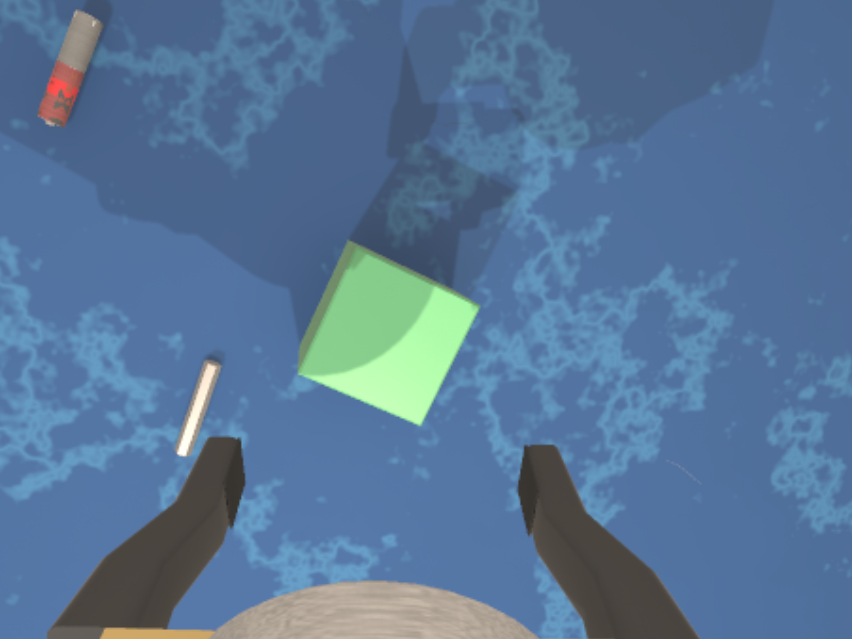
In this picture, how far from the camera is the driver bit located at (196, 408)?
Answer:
29.4 cm
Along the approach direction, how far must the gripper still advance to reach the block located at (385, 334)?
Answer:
7.6 cm
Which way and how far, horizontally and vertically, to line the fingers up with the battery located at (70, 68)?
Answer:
left: 12.4 cm; up: 8.5 cm
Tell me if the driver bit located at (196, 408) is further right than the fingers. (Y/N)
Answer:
N
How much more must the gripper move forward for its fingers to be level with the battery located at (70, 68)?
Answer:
13.4 cm
